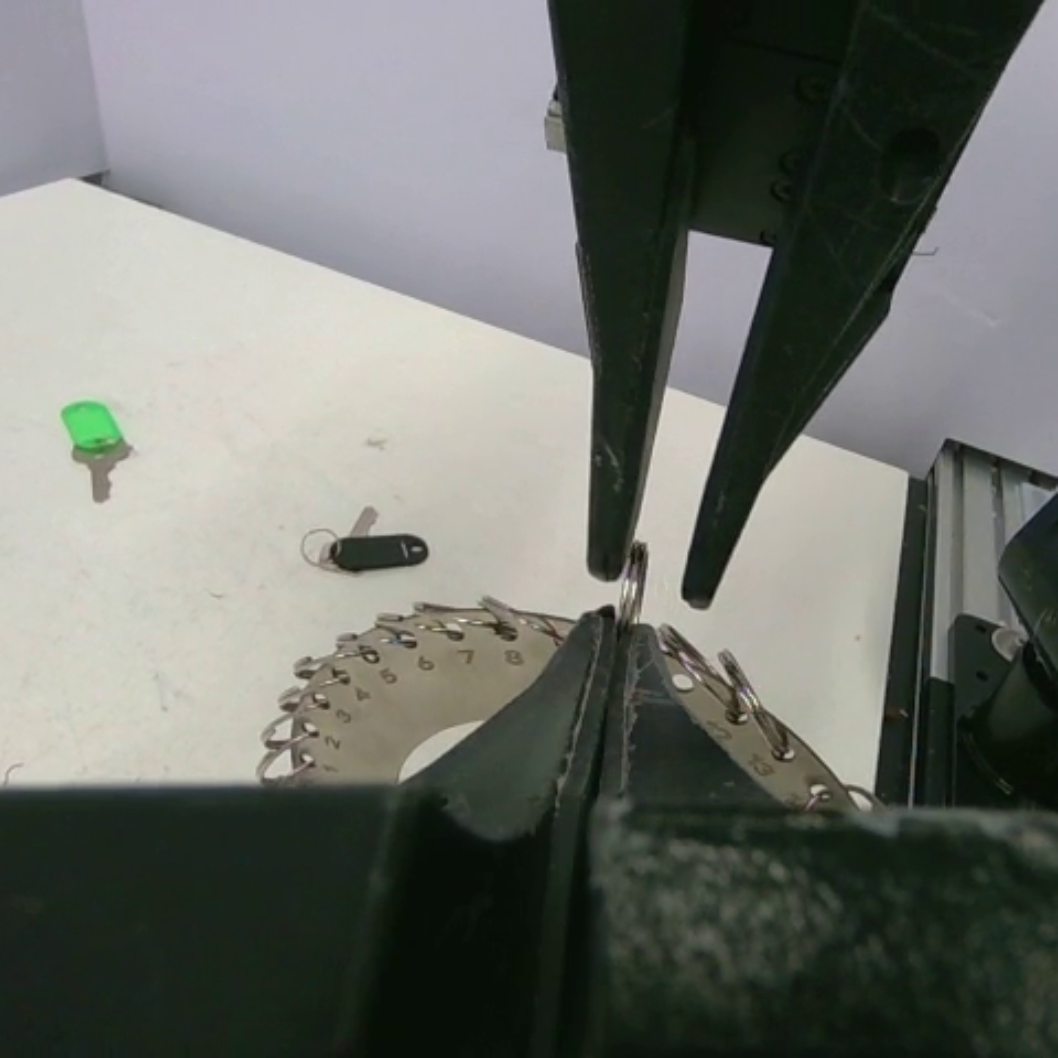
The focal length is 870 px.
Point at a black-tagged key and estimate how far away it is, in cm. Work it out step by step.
Location: (355, 552)
Endpoints: (327, 555), (426, 550)
Span in the image = √((426 - 327)² + (555 - 550)²) = 99 px
Actual span ≈ 4.8 cm
Depth = focal length · actual span / span in the image = 870 · 4.8 / 99 = 42.2 cm
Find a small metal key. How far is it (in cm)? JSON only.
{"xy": [102, 461], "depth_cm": 44.6}
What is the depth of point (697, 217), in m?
0.14
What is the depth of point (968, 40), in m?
0.10
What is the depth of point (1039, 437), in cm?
63.8
